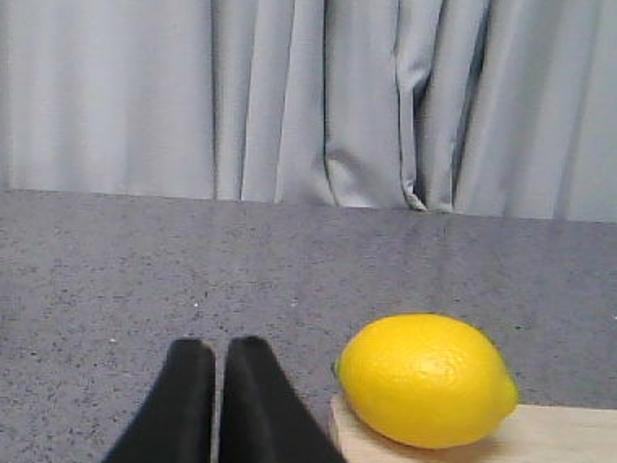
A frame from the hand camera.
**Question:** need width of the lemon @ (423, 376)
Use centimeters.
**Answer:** 7.7 cm

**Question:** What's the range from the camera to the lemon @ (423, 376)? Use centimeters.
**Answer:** 39.4 cm

